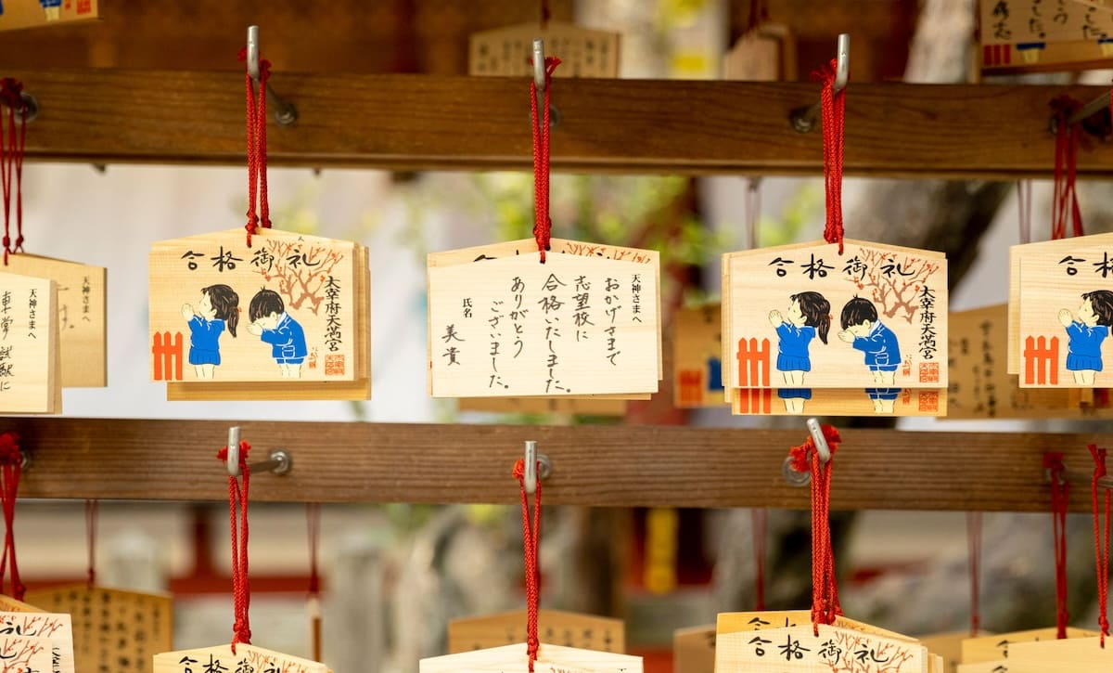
The range from the camera to the spot at (630,324) is 85.9 cm.
Between the hanging wooden tablet located at (544,321) and the stack of wooden plaques located at (260,317), the distance is 18.1 cm.
Between the spot at (679,101) and the stack of wooden plaques located at (260,317), the lens is nearest to the stack of wooden plaques located at (260,317).
The distance between the lens and the hanging wooden tablet located at (544,321) is 86.4 cm.
The depth at the spot at (395,486) is 100.2 cm.
In this image, the depth of the spot at (1032,18) is roughly 108.3 cm.
In the real scene, the spot at (679,101) and the spot at (395,486) are separated by 35.1 cm, point to point.
